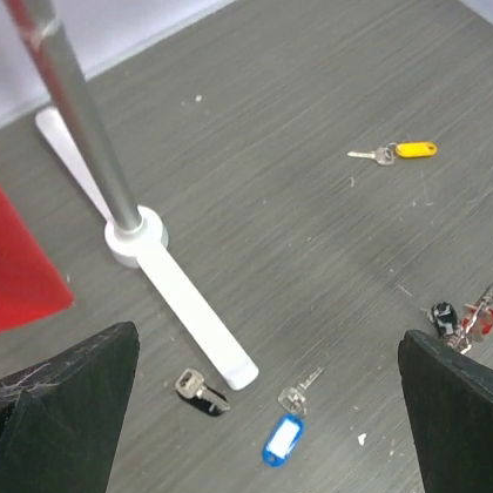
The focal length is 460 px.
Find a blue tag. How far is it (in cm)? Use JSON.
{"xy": [285, 437], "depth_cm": 40.3}
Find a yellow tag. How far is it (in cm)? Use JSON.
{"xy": [423, 149], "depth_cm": 52.6}
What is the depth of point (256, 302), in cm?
45.3
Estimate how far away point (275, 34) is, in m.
0.590
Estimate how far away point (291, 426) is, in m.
0.407
